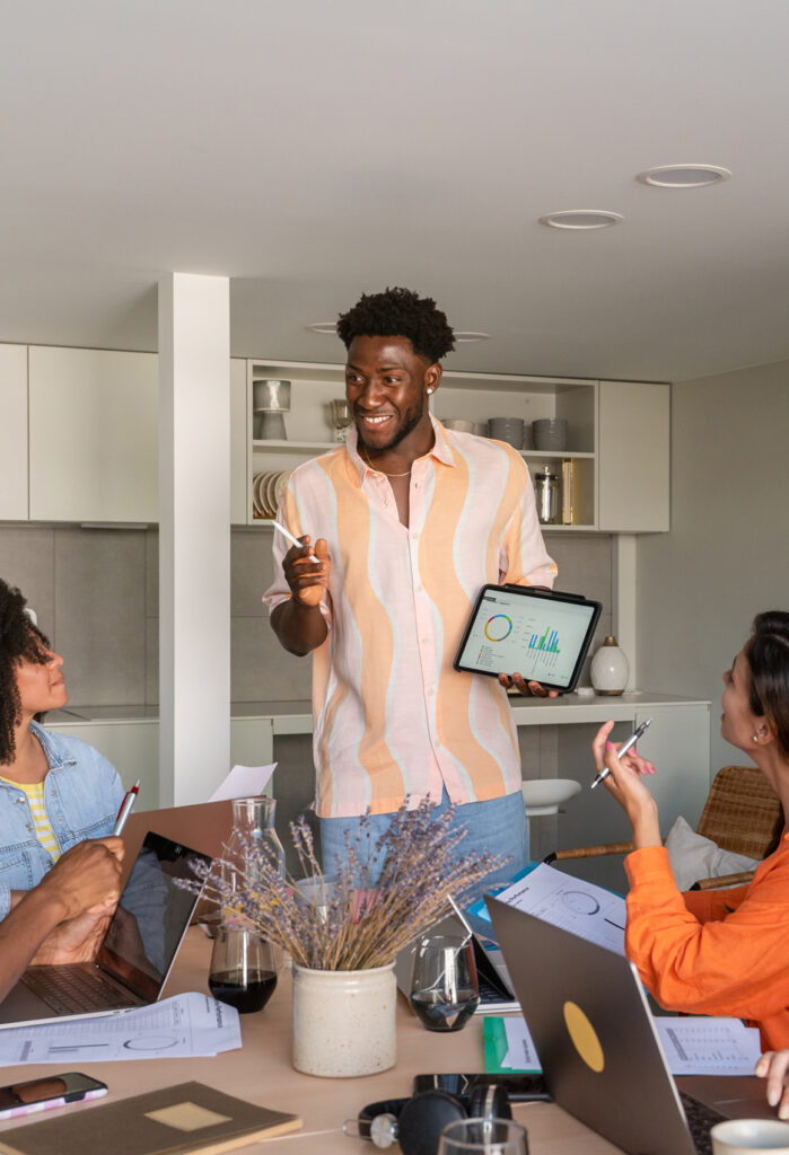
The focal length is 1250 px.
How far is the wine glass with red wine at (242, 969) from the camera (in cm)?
164.7
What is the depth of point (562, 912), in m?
1.715
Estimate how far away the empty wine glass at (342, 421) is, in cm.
510.2
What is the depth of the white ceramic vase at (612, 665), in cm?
554.7
